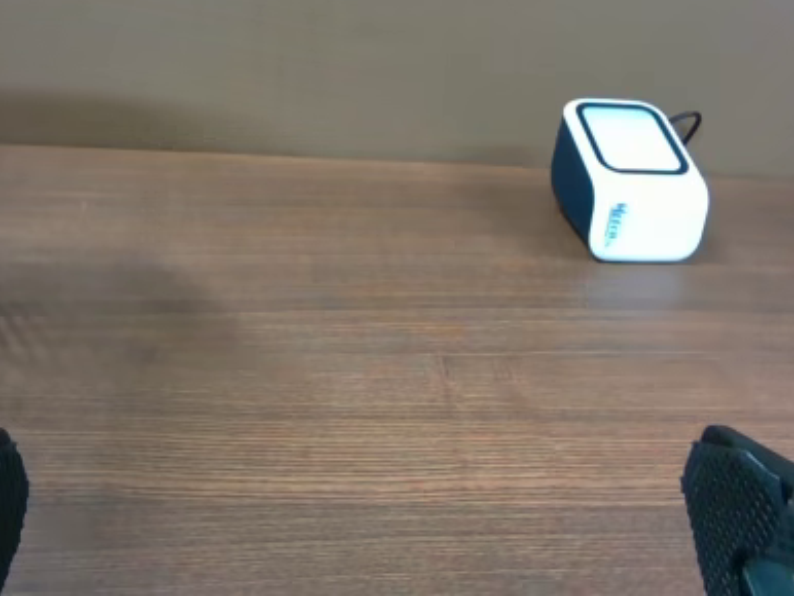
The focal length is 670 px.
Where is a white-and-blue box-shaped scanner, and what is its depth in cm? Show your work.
Position in the image: (626, 175)
Opposite edges: (551, 177), (703, 183)
Size in pixels = √((703 − 551)² + (183 − 177)²) = 152 px
True size ≈ 11.3 cm
Depth = focal length × true size / size in pixels = 670 × 11.3 / 152 = 49.8 cm
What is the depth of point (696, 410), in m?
0.36
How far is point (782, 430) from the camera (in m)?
0.36
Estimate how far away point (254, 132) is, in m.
0.62
